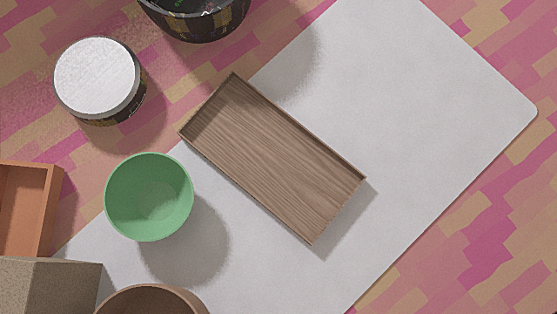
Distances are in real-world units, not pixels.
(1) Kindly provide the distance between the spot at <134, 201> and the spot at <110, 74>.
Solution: 4.8 in
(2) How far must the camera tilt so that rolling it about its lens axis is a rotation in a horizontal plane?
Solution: 12 degrees
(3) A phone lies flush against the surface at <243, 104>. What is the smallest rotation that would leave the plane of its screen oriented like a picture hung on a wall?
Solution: 90 degrees
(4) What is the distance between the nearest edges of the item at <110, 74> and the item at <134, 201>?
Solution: 1.9 in
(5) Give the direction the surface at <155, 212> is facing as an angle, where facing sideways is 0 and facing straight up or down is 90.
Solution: 90 degrees
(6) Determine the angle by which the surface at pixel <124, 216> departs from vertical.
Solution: 33 degrees
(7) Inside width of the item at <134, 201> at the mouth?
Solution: 3.0 in
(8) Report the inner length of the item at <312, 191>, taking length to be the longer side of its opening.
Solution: 6.5 in
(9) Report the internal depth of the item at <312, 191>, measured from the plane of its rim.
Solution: 0.5 in
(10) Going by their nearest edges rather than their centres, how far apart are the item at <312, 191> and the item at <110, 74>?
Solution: 1.9 in
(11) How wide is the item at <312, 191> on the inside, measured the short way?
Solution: 3.2 in
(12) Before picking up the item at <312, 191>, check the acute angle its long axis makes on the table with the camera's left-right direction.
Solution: 40 degrees
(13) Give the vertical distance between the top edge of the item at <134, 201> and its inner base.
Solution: 1.5 in
